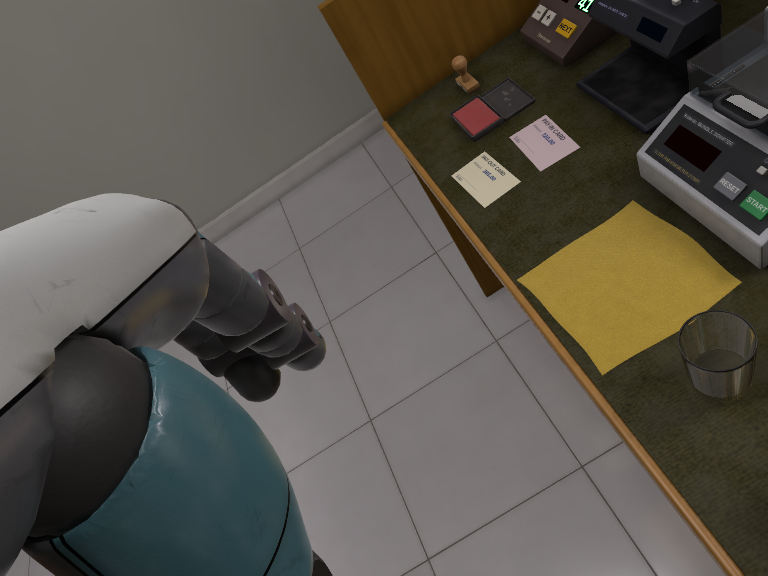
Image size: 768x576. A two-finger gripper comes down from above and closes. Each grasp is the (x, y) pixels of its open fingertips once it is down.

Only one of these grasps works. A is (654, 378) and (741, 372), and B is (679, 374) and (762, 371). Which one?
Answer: B

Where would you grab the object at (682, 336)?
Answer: [[679, 377], [762, 375]]

